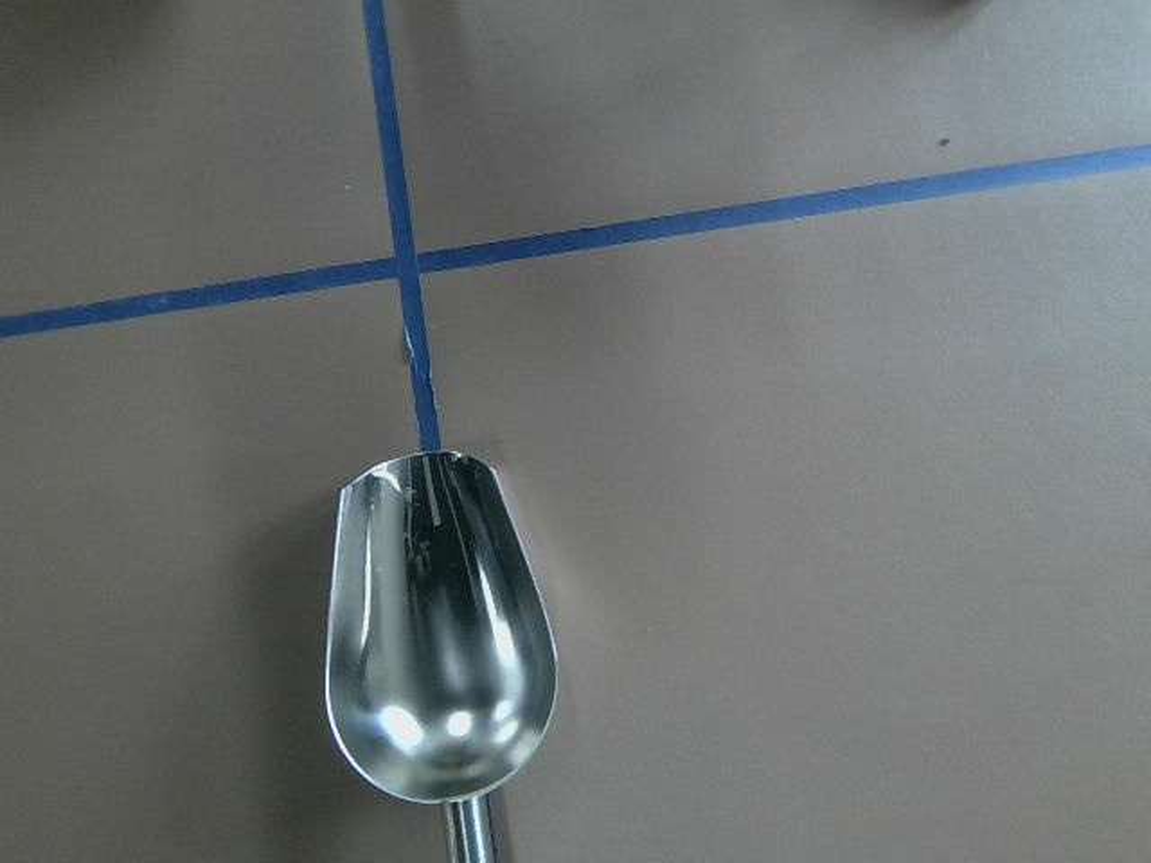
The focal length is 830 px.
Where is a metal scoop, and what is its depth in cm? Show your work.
Position in the image: (441, 648)
Edges: (440, 452), (440, 802)
Apparent size = 802 − 452 = 350 px
Real size ≈ 14.7 cm
Depth = focal length × real size ÷ apparent size = 830 × 14.7 ÷ 350 = 34.9 cm
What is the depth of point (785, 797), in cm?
38.0
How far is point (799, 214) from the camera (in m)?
0.39
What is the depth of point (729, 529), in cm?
38.5
